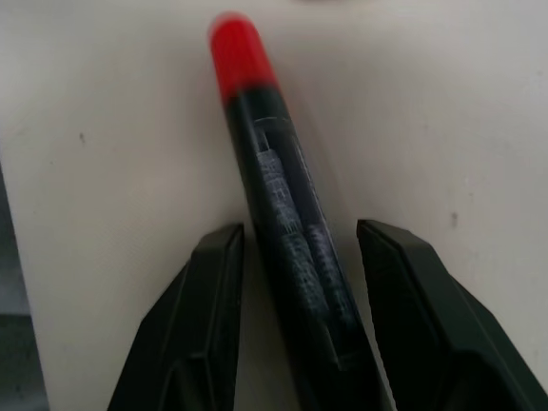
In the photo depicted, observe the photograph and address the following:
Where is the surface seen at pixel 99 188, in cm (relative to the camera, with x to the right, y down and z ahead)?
(-5.0, -0.5, 10.6)

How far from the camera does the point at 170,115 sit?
112 mm

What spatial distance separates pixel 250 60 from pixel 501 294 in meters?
0.09

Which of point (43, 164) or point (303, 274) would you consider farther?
point (43, 164)

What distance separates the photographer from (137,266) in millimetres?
99

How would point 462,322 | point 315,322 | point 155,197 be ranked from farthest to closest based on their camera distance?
point 155,197
point 315,322
point 462,322

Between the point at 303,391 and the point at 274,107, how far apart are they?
0.226 feet

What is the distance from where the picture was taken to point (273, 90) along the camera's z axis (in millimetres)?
102

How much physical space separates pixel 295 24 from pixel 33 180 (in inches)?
3.65

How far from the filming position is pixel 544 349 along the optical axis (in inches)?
3.60

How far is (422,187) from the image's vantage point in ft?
0.34

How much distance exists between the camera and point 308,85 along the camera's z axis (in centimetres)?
11.3

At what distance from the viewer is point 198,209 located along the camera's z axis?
0.338 feet

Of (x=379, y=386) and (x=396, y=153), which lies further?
(x=396, y=153)

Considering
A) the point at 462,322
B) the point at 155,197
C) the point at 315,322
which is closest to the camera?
the point at 462,322

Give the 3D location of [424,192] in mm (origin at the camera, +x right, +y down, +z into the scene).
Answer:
(42, -4, 104)

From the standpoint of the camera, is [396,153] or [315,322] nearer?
[315,322]

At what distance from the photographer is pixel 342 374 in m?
0.07

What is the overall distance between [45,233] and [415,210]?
0.332 ft

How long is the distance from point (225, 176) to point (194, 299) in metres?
0.05

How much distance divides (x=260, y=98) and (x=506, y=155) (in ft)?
0.24

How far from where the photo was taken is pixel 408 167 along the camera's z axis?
0.11 meters

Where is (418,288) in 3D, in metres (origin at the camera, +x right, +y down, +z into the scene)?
(0.025, 0.014, 0.065)
